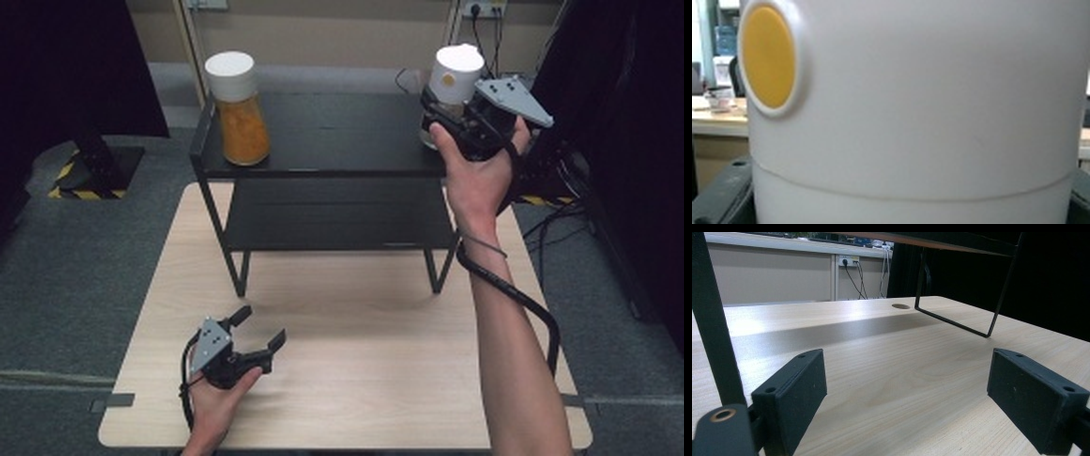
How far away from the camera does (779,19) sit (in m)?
0.057

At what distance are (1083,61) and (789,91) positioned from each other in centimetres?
4.4

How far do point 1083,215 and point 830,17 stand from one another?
0.204ft

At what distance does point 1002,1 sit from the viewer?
5.4cm

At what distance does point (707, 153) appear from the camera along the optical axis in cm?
149.9

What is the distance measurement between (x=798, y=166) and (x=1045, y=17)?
0.040 metres

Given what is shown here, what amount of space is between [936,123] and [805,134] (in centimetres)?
1.9

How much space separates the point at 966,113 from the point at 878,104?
0.012 meters

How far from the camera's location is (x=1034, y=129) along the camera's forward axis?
0.201 feet

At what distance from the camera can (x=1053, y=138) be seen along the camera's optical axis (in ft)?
0.212

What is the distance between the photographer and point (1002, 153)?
59mm

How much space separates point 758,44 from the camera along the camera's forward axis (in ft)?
0.199

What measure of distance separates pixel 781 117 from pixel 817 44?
0.013 metres

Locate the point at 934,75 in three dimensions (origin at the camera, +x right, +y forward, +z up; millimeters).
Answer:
(5, 54, 5)

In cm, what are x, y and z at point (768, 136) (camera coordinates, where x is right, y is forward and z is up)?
(-2.0, 6.5, -0.4)

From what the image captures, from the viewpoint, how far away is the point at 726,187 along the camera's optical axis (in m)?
0.082

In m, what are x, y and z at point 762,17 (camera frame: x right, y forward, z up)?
(-0.018, 0.059, 0.013)

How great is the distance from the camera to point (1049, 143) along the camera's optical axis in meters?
0.064
